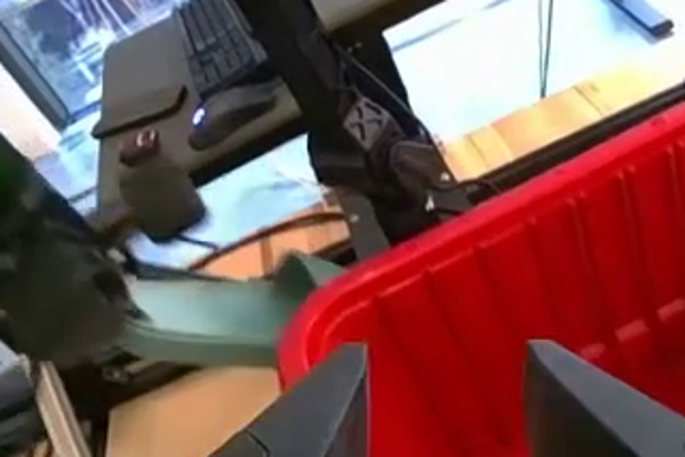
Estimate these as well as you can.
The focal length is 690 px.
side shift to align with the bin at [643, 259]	right: 15.4 centimetres
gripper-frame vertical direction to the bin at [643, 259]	down
